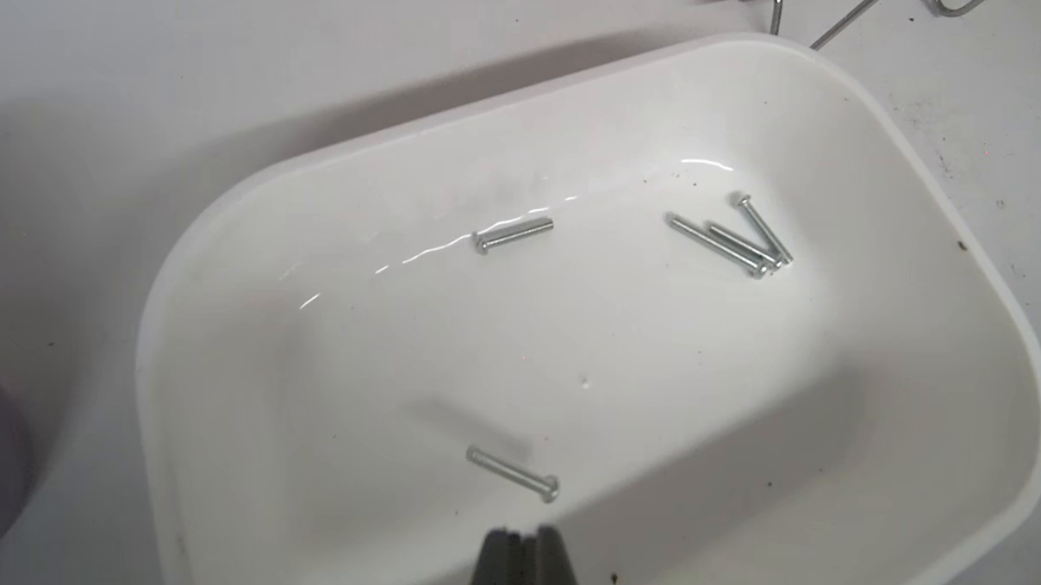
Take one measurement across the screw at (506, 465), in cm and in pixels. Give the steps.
Real span ≈ 3.4 cm
Edges: (469, 446), (557, 492)
Span in pixels = √((557 - 469)² + (492 - 446)²) = 99 px
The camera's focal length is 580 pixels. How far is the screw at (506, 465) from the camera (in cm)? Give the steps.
Depth = focal length × real span / span in pixels = 580 × 3.4 / 99 = 19.9 cm
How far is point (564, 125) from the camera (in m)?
0.207
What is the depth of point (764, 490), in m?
0.213
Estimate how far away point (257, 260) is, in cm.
17.7
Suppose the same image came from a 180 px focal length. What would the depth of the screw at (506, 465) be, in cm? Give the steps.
Depth = focal length × real span / span in pixels = 180 × 3.4 / 99 = 6.2 cm
